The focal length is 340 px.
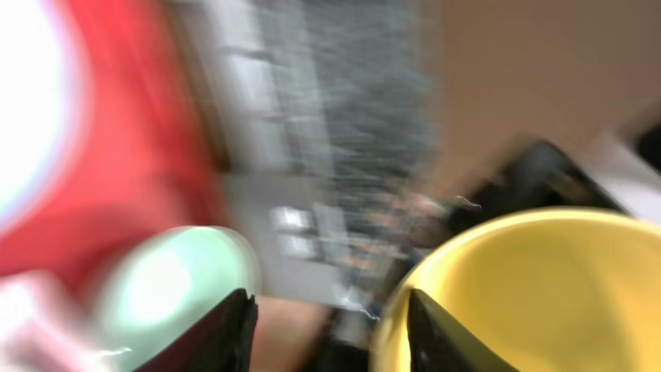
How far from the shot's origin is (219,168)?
307mm

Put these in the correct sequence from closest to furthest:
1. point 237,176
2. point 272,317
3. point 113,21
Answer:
point 113,21
point 237,176
point 272,317

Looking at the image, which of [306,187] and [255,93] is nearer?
[255,93]

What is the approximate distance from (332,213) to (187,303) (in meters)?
0.141

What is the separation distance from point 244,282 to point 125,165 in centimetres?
12.8

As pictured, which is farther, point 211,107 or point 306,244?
point 306,244

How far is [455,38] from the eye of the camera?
673 mm

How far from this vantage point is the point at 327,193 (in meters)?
0.287

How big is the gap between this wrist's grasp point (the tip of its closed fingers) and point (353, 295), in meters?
0.274

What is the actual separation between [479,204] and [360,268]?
0.664 feet

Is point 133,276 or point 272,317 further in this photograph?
point 272,317

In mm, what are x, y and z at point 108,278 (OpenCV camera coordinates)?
(-151, 62, 225)

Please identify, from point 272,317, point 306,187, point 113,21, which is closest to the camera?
point 113,21

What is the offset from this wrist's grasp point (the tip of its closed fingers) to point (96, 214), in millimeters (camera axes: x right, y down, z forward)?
(-152, -16, 122)

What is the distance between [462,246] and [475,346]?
2.16 inches

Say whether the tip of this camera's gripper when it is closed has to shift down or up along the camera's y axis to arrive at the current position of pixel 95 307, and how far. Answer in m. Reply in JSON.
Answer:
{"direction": "down", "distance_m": 0.045}

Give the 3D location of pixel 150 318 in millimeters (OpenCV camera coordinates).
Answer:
(-134, 98, 246)

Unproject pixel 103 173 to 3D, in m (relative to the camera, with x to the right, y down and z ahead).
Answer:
(-0.151, -0.009, 0.220)

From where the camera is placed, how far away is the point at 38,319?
18.8 centimetres

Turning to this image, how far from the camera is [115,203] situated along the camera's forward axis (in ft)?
0.744

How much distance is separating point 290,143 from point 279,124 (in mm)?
18

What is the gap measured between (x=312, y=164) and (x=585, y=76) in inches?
24.33

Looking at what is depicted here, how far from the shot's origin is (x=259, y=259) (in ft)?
1.189

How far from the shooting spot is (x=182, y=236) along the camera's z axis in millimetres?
236

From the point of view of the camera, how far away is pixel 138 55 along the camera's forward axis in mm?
235

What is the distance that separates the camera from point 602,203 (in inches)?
6.14

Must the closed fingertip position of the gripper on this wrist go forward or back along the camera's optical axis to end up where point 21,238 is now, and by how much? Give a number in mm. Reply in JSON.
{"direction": "forward", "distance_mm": 89}
